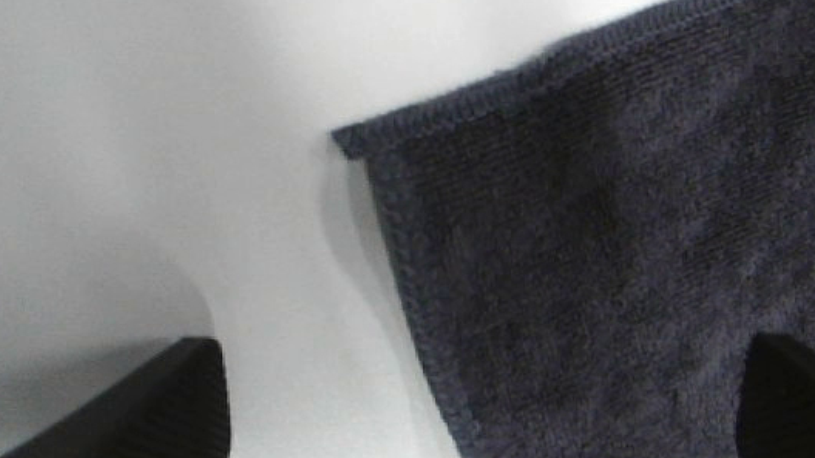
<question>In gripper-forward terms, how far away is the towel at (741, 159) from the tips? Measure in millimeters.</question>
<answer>57 mm.</answer>
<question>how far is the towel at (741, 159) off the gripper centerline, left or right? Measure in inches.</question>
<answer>Right 2 in.</answer>
